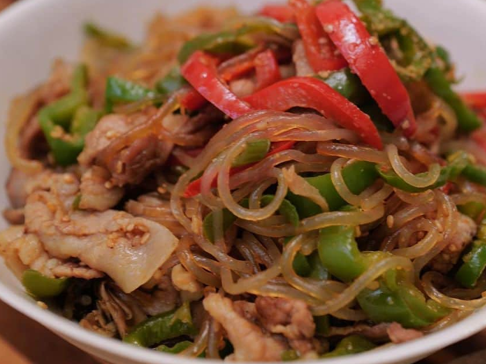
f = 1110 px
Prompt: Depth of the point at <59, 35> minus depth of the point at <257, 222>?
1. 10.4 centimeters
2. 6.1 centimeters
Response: 2

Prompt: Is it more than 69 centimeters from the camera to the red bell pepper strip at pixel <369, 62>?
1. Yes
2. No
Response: 2

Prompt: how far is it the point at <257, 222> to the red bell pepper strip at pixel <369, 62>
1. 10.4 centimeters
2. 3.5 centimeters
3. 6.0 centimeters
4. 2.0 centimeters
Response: 3

